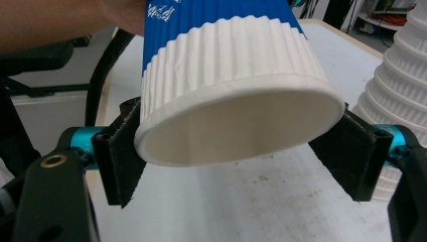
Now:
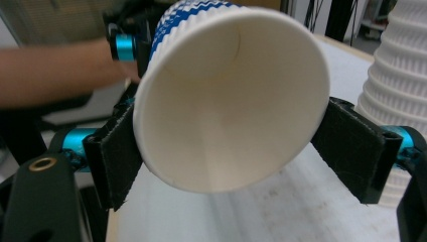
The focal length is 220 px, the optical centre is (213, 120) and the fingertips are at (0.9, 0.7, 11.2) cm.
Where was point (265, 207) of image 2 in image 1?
[254, 191]
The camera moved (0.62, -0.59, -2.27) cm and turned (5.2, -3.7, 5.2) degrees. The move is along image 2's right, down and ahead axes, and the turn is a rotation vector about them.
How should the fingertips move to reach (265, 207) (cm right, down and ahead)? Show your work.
Match in image 1: (254, 191)
Lens distortion: small
Corrected for the turn = (254, 191) rotated by (-5.2, 3.7, -5.2) degrees = (278, 210)
Disparity in x = 278 - 265 = 13 px
Pixels from centre = 278 - 213 = 65 px
Depth = (focal length × move right - pixels from centre × move ahead) / disparity = (220 × 0.62 - 65 × (-2.27)) / 13 = (136.4 - (-147.55)) / 13 = 283.95 / 13 = 21.8 cm
Right of the camera = (x - centre x) × depth / focal length = (265 - 213) × 21.8 / 220 = 5.2 cm
Down from the camera = (y - centre y) × depth / focal length = (207 - 120) × 21.8 / 220 = 8.6 cm
From the fingertips = (right, down, depth) - fingertips = (5.2, 8.6, 21.8) - (0.9, 0.7, 11.2) = (4.3, 7.9, 10.6) cm
Is that point where the fingertips would close? no
